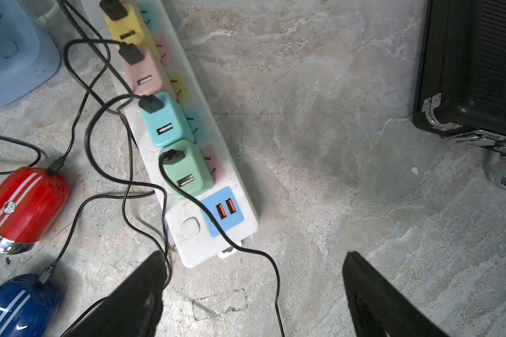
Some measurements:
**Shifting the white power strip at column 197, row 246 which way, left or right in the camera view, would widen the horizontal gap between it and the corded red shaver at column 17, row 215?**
right

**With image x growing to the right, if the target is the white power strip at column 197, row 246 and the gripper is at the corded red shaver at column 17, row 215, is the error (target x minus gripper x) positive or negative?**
positive

